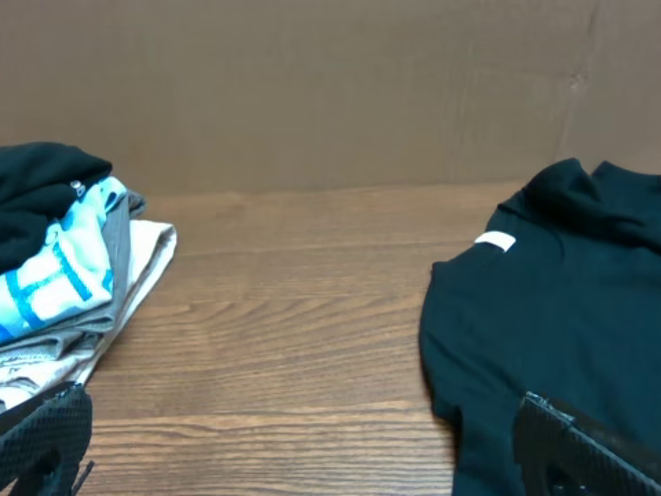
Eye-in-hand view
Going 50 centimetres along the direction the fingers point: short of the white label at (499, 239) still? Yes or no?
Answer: no
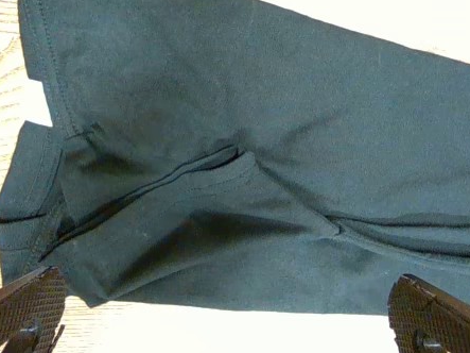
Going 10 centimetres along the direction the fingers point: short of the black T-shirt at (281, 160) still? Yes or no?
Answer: yes
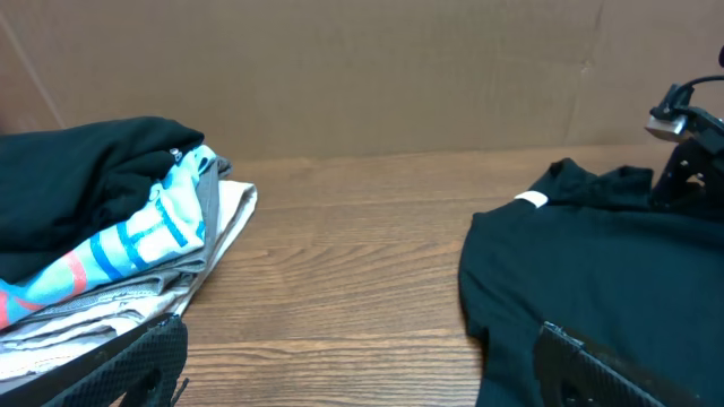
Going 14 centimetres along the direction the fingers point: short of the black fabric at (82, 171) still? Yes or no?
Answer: yes
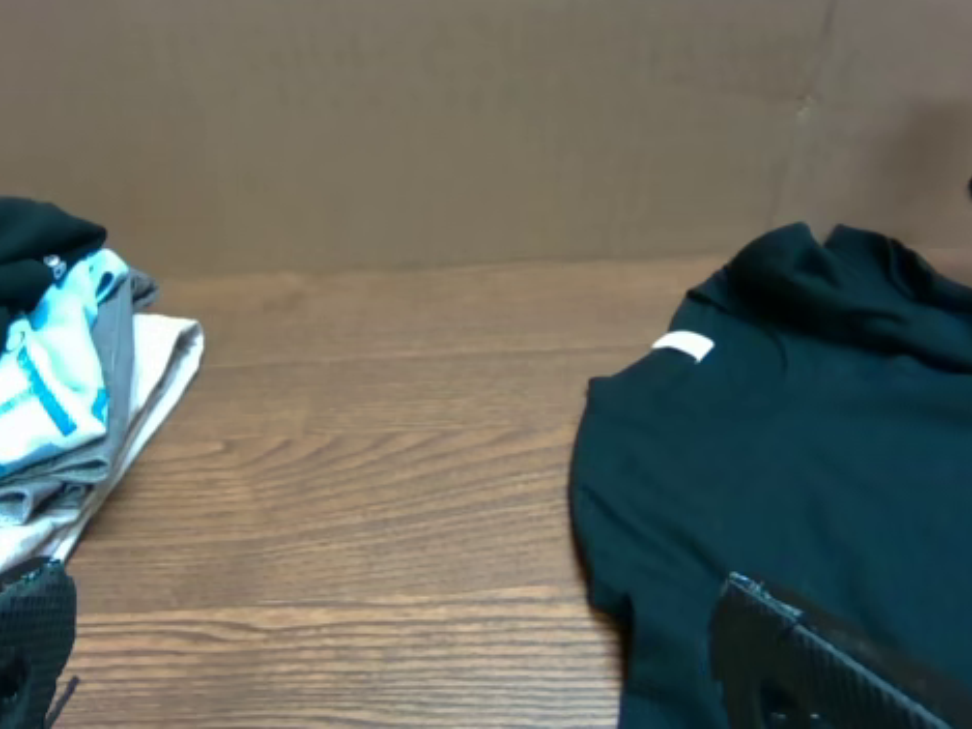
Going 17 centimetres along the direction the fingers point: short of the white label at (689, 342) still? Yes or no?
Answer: yes
